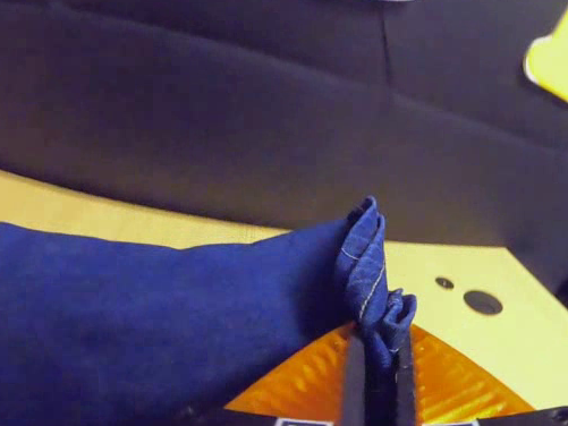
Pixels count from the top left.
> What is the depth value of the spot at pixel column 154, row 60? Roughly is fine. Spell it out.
Thirty-one centimetres.
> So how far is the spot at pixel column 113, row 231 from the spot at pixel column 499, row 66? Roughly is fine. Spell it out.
Fifty-two centimetres.
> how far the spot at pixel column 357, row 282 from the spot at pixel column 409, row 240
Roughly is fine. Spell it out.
Forty-two centimetres.
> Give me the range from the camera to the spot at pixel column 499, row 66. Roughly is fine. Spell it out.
Thirty-two centimetres.
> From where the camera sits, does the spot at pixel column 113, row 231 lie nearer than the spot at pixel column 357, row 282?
No.
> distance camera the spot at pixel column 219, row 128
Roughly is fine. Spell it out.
Thirty-seven centimetres.
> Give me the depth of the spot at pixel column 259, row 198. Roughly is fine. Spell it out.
Forty-five centimetres.
